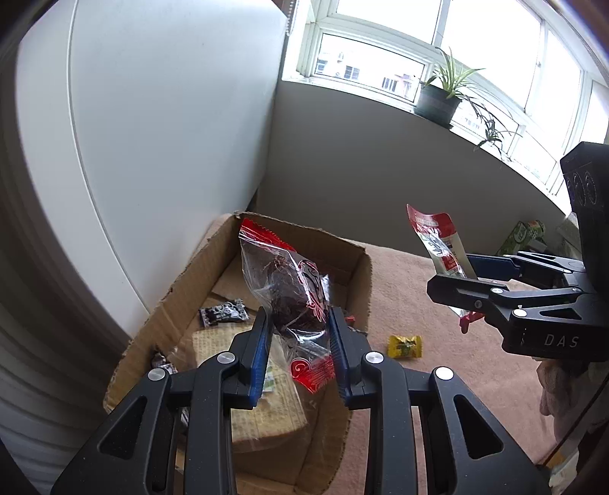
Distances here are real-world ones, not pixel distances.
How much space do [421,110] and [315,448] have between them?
81.1cm

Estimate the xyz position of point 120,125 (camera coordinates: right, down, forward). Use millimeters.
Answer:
(-123, -88, 106)

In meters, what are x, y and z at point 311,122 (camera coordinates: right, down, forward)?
(0.033, -0.376, 0.597)

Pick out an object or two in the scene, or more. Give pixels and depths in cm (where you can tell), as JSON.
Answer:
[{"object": "pink cloth", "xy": [488, 380]}, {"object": "yellow candy", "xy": [404, 347], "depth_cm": 23.1}, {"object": "small black packet", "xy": [225, 314], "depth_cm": 22.2}, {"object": "open cardboard box", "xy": [354, 267], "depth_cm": 26.9}]

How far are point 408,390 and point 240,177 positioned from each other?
48.1cm

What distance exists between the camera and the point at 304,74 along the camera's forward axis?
1.000 metres

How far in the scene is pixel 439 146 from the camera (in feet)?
1.917

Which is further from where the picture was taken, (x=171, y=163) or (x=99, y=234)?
(x=171, y=163)

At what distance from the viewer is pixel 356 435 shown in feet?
0.537

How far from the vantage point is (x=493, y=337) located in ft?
0.856

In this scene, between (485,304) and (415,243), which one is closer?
(485,304)

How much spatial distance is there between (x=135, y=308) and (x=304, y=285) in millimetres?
164

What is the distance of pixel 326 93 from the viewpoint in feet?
1.752

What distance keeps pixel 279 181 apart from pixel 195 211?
1.618ft

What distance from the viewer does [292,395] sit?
0.157 metres

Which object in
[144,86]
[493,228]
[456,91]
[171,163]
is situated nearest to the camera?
[144,86]

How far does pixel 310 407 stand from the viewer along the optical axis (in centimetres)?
18.1

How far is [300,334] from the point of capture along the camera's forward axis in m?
0.098
